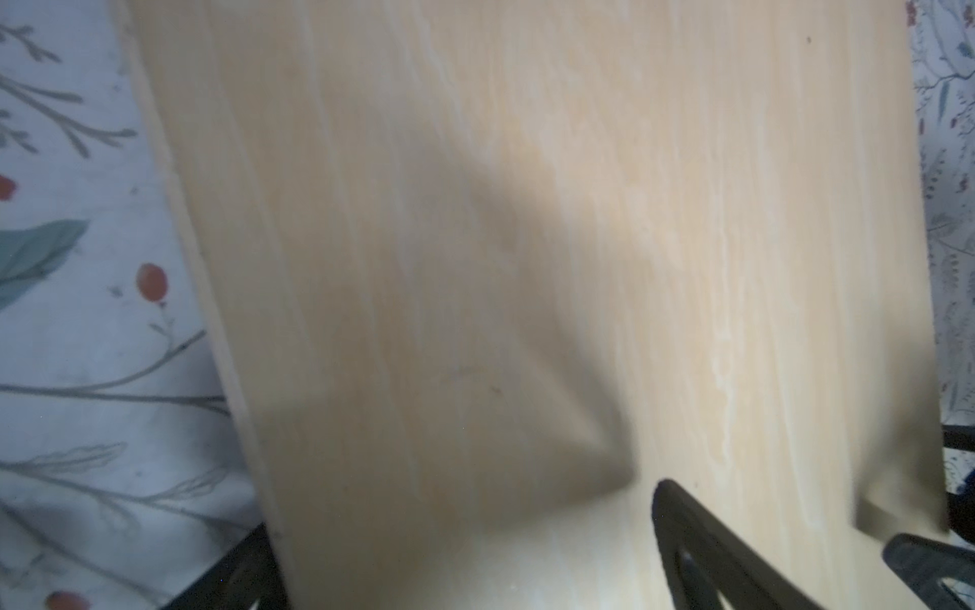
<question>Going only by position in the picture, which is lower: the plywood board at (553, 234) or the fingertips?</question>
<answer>the fingertips</answer>
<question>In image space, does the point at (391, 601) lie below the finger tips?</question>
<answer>yes</answer>
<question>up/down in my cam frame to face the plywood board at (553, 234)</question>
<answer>up</answer>
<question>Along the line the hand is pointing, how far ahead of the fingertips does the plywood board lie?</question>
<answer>1.2 inches</answer>
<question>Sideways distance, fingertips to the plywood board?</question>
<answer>0.7 inches to the right</answer>
